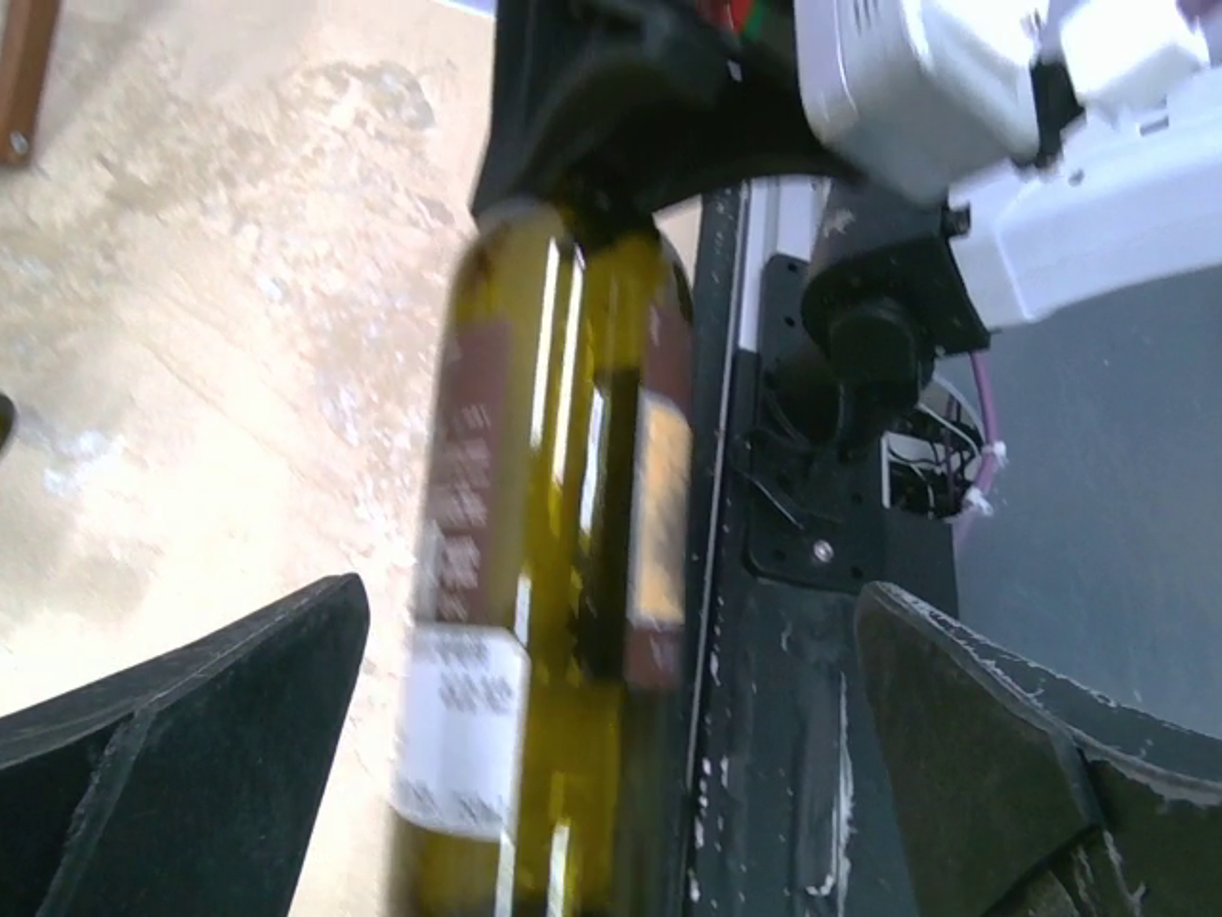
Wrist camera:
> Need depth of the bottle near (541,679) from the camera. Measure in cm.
It's roughly 19.2 centimeters from the lens.
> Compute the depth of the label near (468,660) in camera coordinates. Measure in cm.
Approximately 19.2 centimeters.
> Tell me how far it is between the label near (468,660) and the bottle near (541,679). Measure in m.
I get 0.017 meters.
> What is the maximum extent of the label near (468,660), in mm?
It measures roughly 46 millimeters.
